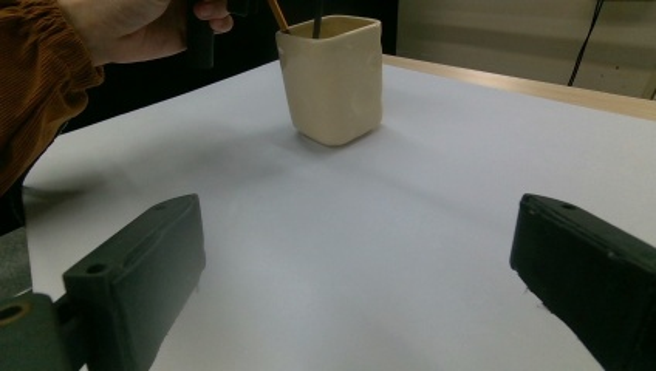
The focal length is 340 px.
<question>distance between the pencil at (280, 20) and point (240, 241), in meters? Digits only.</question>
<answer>0.213</answer>
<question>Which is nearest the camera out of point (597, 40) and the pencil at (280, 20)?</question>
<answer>pencil at (280, 20)</answer>
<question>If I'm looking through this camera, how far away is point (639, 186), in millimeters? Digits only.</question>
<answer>250</answer>
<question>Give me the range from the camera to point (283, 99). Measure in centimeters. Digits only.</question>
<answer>47.7</answer>
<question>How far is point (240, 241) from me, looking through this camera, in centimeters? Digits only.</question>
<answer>25.8</answer>
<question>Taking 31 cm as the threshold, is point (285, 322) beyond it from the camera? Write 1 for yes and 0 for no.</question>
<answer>0</answer>
